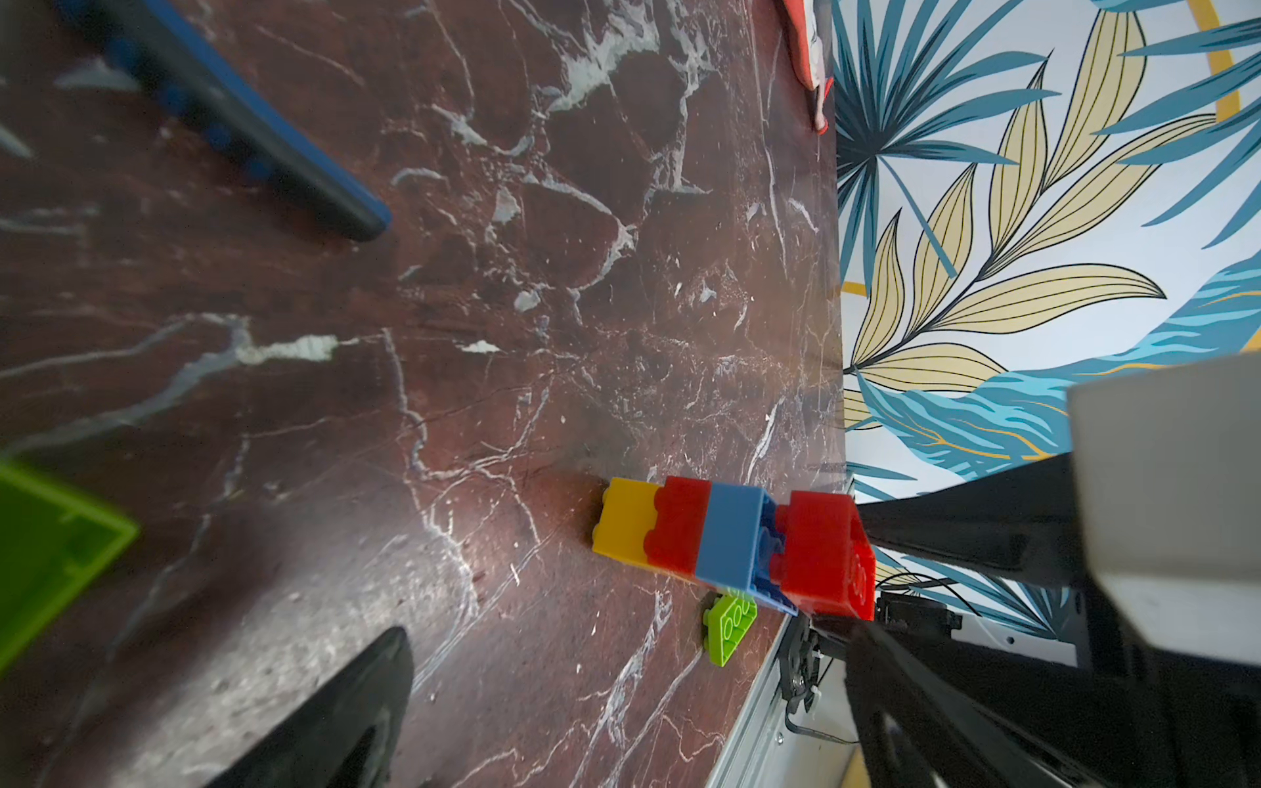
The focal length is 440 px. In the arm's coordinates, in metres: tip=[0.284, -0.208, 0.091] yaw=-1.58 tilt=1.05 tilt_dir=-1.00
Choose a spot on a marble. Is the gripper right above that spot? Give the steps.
Marble: at (356, 422)
Spot straight below the gripper: (430, 569)
Error right in the image ≈ -0.021 m
Error up in the image ≈ 0.044 m
Image right, in the arm's axes = (cos(yaw), sin(yaw)) = (cos(-1.58), sin(-1.58)) = (-0.009, -1.000)
Image up, in the arm's axes = (-sin(yaw), cos(yaw)) = (1.000, -0.009)
Move = error right * image right + error up * image up = -0.021 * (-0.009, -1.000) + 0.044 * (1.000, -0.009) = (0.044, 0.021) m
Target = tip + move = (0.284, -0.208) + (0.044, 0.021) = (0.328, -0.187) m
Length of the move = sqrt(0.044^2 + 0.021^2) = 0.049 m
Lined up (within 0.02 m)? 0.049 >= 0.02, so no
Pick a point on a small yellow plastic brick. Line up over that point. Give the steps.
Small yellow plastic brick: at (628, 518)
Spot straight below the gripper: (430, 569)
Error right in the image ≈ 0.074 m
Error up in the image ≈ 0.003 m
Image right, in the arm's axes = (cos(yaw), sin(yaw)) = (cos(-1.58), sin(-1.58)) = (-0.009, -1.000)
Image up, in the arm's axes = (-sin(yaw), cos(yaw)) = (1.000, -0.009)
Move = error right * image right + error up * image up = 0.074 * (-0.009, -1.000) + 0.003 * (1.000, -0.009) = (0.002, -0.074) m
Target = tip + move = (0.284, -0.208) + (0.002, -0.074) = (0.286, -0.282) m
Length of the move = sqrt(0.002^2 + (-0.074)^2) = 0.074 m
Lined up before the move (within 0.02 m)? 0.074 >= 0.02, so no
